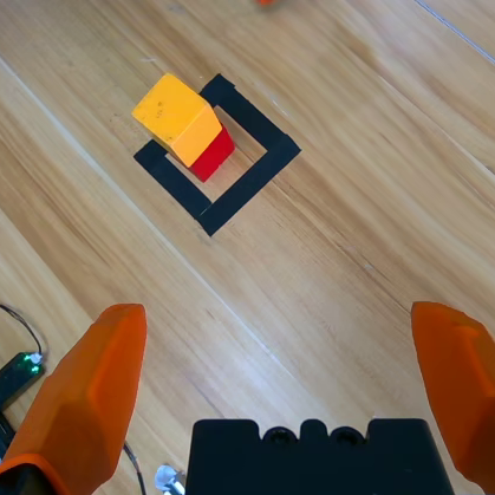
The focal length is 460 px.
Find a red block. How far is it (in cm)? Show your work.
Position in the image: (220, 148)
Edges: (197, 177), (229, 136)
Span in the image = √((229 - 197)² + (177 - 136)²) = 52 px
Physical span ≈ 4.1 cm
Depth = focal length · physical span / span in the image = 460 · 4.1 / 52 = 36.3 cm
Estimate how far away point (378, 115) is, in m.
0.370
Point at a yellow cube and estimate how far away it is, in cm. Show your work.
Position in the image: (173, 111)
Edges: (149, 91), (208, 144)
Span in the image = √((208 - 149)² + (144 - 91)²) = 79 px
Physical span ≈ 5.3 cm
Depth = focal length · physical span / span in the image = 460 · 5.3 / 79 = 30.9 cm
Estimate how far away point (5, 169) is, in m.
0.417
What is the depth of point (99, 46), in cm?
41.8
